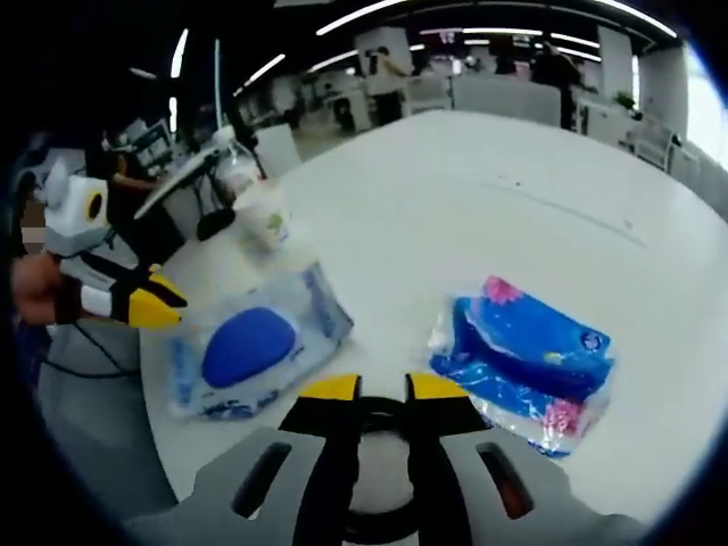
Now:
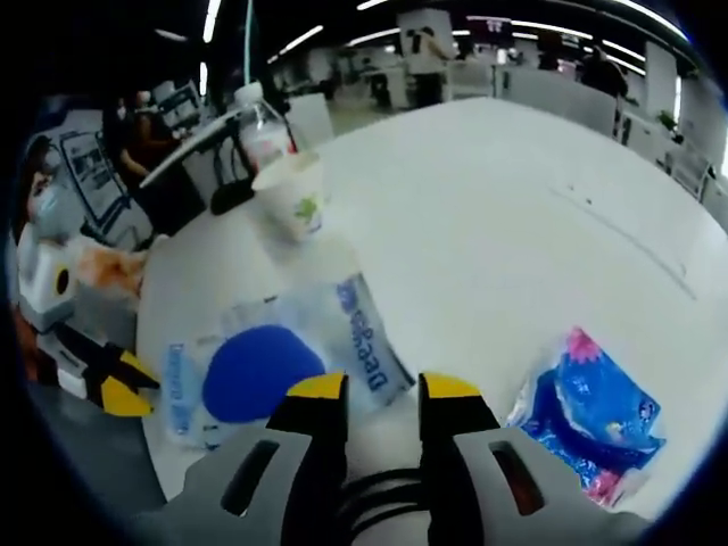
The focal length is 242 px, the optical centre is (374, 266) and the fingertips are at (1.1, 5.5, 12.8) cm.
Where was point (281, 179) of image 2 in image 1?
[253, 201]
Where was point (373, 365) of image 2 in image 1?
[326, 318]
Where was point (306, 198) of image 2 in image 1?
[274, 213]
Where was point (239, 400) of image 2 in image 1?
[232, 369]
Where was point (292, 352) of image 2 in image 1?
[273, 325]
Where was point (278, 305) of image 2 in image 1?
[258, 294]
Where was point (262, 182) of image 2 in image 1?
[239, 205]
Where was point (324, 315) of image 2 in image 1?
[293, 294]
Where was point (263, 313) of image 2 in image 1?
[247, 301]
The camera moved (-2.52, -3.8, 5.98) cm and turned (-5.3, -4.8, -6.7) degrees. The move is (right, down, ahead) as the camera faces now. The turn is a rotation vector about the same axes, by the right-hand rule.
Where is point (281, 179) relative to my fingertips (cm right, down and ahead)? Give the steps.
Same point in image 1: (253, 201)
Lens distortion: too large to triangulate
Depth by eye ≈ 23.1 cm
Right of the camera ≈ -9.9 cm
Down from the camera ≈ -9.3 cm
From the fingertips = (right, down, depth) − fingertips = (-9.9, -9.3, 23.1) − (1.1, 5.5, 12.8) = (-11.0, -14.8, 10.3) cm
Between the fingers? no
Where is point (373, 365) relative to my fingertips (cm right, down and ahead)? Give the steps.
Same point in image 1: (326, 318)
Lens distortion: small
With the camera's turn undone = (326, 318) rotated by (5.3, 4.8, 6.7) degrees = (343, 290)
Shift in y = 290 − 365 = -75 px
Pixels from centre = 290 − 266 = 24 px
Depth = (focal length × move down − pixels from centre × move ahead) ÷ shift = (242 × (-3.8) − 24 × 5.98) ÷ (-75) = (-919.6 − 143.52) ÷ (-75) = -1063.12 ÷ (-75) = 14.2 cm
Right of the camera ≈ -0.1 cm
Down from the camera ≈ 6.1 cm
From the fingertips = (right, down, depth) − fingertips = (-0.1, 6.1, 14.2) − (1.1, 5.5, 12.8) = (-1.2, 0.6, 1.4) cm
Between the fingers? maybe
